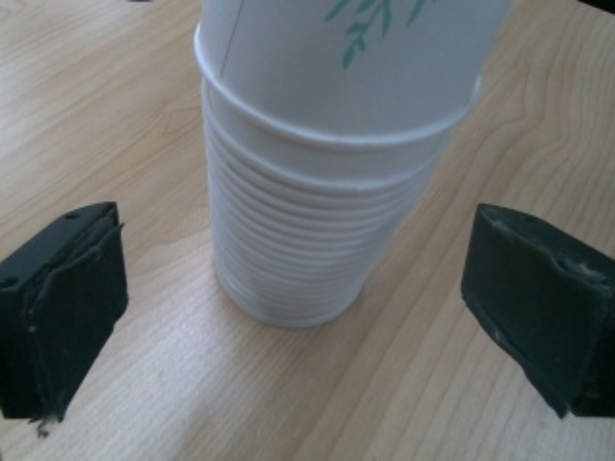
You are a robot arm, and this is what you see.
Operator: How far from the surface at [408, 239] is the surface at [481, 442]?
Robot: 9.5 cm
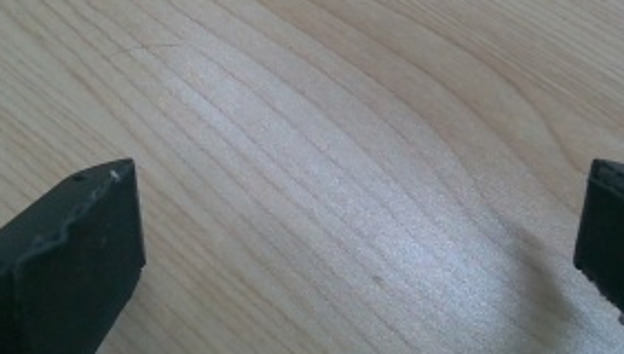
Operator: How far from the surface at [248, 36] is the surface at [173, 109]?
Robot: 3.2 cm
